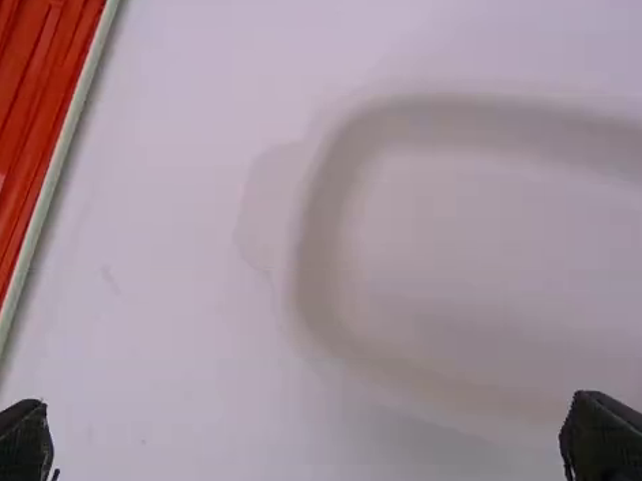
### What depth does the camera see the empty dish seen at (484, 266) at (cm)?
26.0 cm

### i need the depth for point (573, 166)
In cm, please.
25.9 cm

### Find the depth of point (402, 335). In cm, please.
25.9 cm

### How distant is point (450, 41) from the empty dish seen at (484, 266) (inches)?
4.9 in

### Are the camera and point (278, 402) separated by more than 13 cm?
yes

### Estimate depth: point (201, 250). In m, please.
0.288 m

